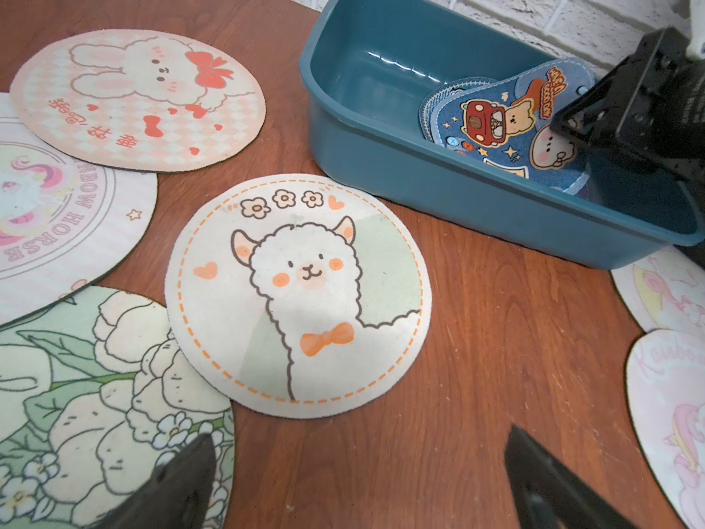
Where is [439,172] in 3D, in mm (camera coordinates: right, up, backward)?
(64, 63, -215)

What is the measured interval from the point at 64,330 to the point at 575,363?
331 millimetres

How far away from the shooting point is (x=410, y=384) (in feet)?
0.608

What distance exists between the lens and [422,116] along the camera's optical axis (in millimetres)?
327

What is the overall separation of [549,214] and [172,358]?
10.82 inches

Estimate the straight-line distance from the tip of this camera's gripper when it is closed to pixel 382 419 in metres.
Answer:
0.085

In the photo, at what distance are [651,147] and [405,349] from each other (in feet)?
0.794

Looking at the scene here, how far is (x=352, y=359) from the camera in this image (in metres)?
0.184

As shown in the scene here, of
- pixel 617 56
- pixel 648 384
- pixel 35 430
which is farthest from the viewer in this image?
pixel 617 56

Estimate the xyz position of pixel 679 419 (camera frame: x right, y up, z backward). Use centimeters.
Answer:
(25.5, -11.3, -21.8)

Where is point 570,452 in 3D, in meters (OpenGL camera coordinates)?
(0.143, -0.115, -0.186)

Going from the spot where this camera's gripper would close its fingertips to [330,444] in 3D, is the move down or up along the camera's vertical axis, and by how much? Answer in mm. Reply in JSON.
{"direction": "down", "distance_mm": 39}

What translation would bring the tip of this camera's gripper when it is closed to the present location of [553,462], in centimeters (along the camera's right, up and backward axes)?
(4.7, 0.5, 2.2)

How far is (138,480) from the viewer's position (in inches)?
5.33

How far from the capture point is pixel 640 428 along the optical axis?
0.205 m

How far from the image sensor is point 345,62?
1.102 ft

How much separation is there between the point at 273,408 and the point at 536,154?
1.081 ft

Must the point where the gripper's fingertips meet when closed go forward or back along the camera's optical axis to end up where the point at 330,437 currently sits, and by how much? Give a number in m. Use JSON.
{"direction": "forward", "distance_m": 0.067}

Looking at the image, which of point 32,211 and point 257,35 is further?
point 257,35

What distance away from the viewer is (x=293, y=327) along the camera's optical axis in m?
0.186

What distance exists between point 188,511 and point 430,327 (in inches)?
6.46

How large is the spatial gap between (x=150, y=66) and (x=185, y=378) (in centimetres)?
26.2

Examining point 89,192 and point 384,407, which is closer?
point 384,407

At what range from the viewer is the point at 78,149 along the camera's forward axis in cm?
21.1

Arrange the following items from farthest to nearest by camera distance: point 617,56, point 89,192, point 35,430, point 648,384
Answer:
point 617,56 > point 648,384 > point 89,192 > point 35,430

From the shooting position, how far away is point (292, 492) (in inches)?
5.73
